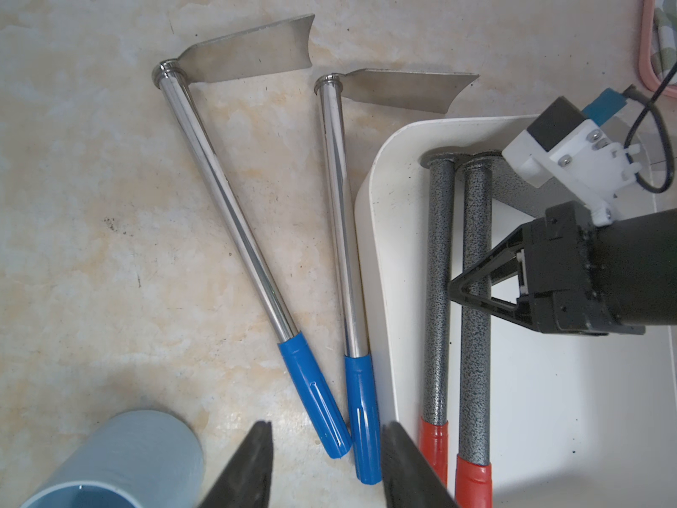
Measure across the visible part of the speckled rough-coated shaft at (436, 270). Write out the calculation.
True span ≈ 21.8 cm
Opposite edges: (431, 423), (441, 155)
Span in pixels = √((441 - 431)² + (423 - 155)²) = 268 px
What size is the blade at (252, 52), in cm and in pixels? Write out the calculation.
True span ≈ 11.0 cm
Opposite edges: (182, 69), (308, 40)
Span in pixels = √((308 - 182)² + (69 - 40)²) = 129 px
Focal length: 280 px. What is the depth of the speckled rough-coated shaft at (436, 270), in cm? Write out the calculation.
Depth = focal length · true span / span in pixels = 280 · 21.8 / 268 = 22.8 cm
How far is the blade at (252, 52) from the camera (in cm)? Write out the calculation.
Depth = focal length · true span / span in pixels = 280 · 11.0 / 129 = 23.9 cm
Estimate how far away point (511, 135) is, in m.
0.208
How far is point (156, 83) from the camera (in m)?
0.239
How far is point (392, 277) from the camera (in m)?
0.287
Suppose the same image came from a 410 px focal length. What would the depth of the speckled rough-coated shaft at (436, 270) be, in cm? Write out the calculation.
Depth = focal length · true span / span in pixels = 410 · 21.8 / 268 = 33.4 cm
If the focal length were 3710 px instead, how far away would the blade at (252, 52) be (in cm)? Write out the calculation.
Depth = focal length · true span / span in pixels = 3710 · 11.0 / 129 = 316.4 cm
